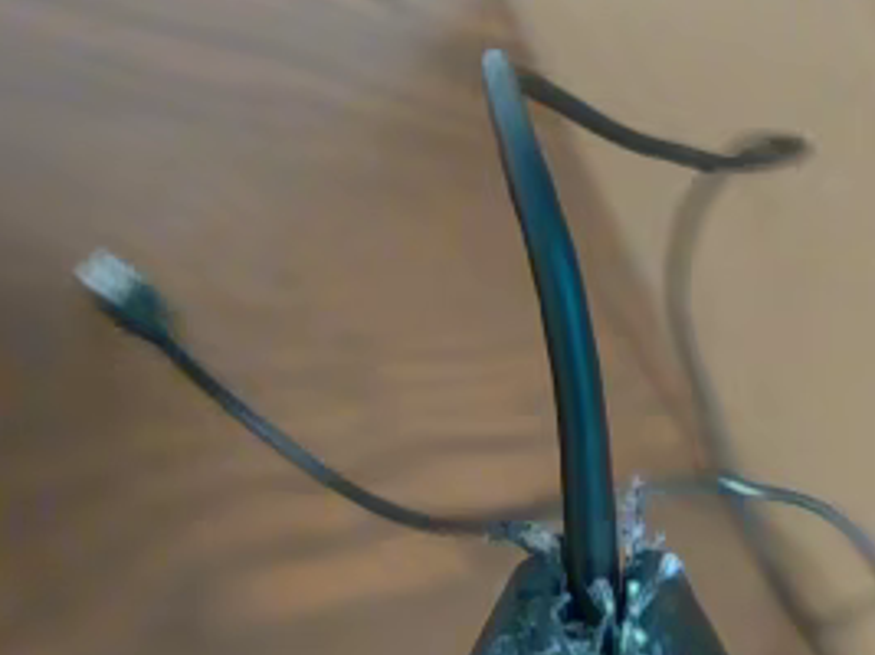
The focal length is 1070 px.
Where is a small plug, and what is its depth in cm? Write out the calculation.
Location: (122, 293)
Edge pixels: (88, 258), (169, 339)
Span in the image = √((169 - 88)² + (339 - 258)²) = 115 px
Actual span ≈ 3.7 cm
Distance = focal length × actual span / span in the image = 1070 × 3.7 / 115 = 34.4 cm
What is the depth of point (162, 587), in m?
0.299
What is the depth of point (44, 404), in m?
0.307
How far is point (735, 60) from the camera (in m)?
0.511
